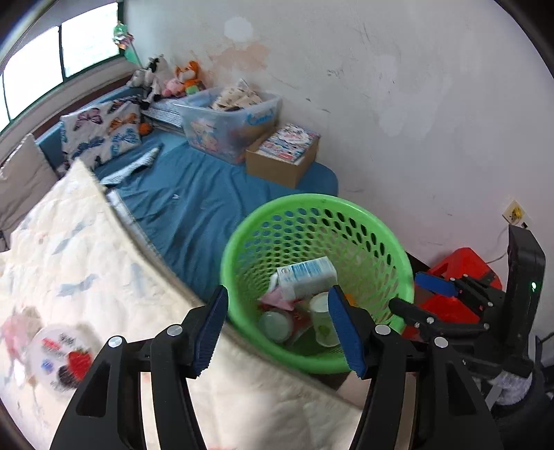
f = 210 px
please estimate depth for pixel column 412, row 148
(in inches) roughly 23.9in
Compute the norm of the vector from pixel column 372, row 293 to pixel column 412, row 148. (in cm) roughly 58.7cm
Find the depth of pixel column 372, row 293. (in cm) roughly 34.7cm
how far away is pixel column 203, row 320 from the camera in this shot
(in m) roughly 0.084m
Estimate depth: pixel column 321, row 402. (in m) roughly 0.142m
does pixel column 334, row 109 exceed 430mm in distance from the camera yes
